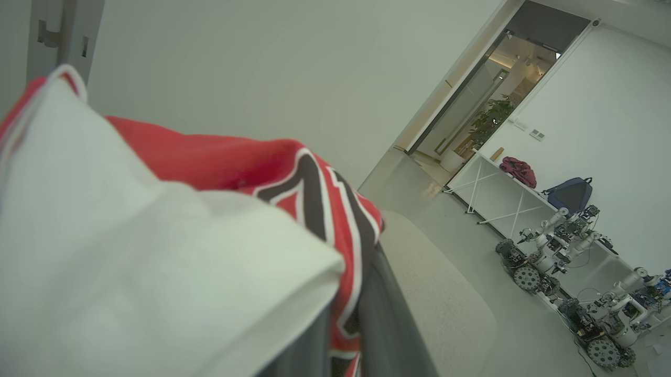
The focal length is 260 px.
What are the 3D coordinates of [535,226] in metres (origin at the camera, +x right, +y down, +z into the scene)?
(2.408, 0.465, 3.038)

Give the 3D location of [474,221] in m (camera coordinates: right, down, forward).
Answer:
(1.886, 0.453, 3.454)

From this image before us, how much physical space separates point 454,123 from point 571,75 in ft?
5.749

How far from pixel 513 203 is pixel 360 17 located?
3.450 meters

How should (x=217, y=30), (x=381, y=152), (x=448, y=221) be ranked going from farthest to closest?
1. (x=448, y=221)
2. (x=381, y=152)
3. (x=217, y=30)

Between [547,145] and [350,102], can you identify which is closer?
[350,102]

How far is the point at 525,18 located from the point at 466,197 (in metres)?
2.597

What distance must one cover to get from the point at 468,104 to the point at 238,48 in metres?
4.672

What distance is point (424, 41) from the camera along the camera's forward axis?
80.9 cm

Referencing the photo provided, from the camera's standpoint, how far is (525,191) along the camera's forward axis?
124.44 inches

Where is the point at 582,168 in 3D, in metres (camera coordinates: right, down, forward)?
(2.808, -0.221, 2.823)

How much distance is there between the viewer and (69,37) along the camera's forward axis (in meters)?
0.406

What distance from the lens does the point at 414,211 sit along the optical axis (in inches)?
102.78

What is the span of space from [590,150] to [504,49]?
1999 mm

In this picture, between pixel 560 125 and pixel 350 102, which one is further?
pixel 560 125

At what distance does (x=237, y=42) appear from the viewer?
0.546 meters

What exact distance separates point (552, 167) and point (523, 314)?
6.277 ft

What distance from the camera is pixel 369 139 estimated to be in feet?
3.342

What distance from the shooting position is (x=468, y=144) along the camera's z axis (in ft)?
14.275

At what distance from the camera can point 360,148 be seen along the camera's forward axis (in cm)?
102.8

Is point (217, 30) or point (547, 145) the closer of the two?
point (217, 30)

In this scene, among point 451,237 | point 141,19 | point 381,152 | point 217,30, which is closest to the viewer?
point 141,19

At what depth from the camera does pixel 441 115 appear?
14.231ft
